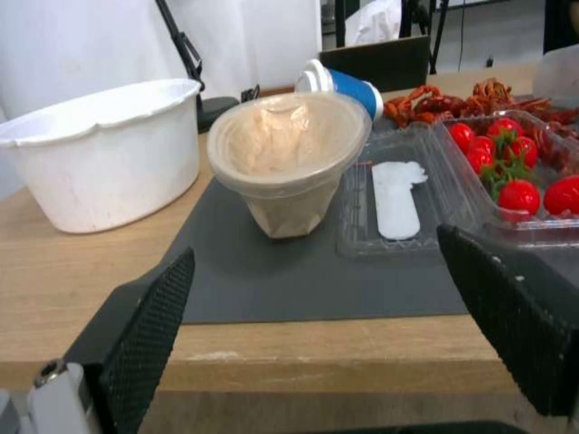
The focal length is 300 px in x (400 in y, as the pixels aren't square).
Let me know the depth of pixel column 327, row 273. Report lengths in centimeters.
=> 22.8 cm.
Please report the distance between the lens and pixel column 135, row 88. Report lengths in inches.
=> 18.1 in.
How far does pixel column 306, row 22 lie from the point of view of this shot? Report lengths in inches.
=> 26.5 in.
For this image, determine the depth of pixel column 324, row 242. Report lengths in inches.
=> 10.2 in.
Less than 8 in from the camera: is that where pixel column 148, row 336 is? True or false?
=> True.
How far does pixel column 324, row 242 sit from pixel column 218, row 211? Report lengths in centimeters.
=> 13.3 cm.
